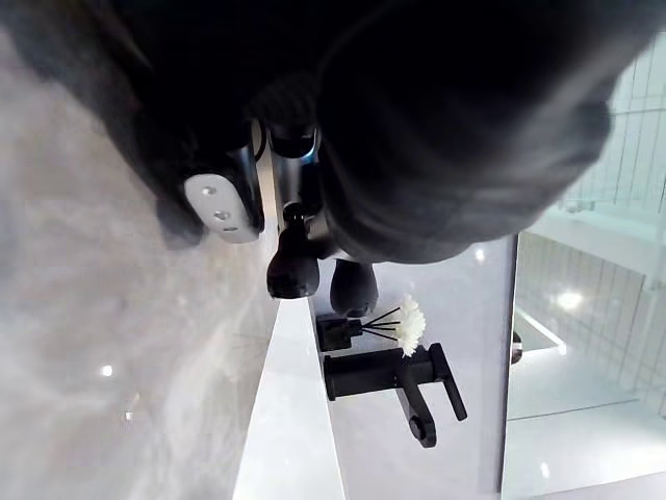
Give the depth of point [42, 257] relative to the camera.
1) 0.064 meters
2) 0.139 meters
1

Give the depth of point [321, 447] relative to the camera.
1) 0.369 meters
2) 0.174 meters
1

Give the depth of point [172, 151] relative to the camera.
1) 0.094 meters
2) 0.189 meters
1

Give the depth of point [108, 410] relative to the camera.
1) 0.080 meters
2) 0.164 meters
1

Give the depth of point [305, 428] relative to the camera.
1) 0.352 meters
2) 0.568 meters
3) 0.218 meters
1

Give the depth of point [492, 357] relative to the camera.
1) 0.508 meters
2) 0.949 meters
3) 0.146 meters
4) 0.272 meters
1

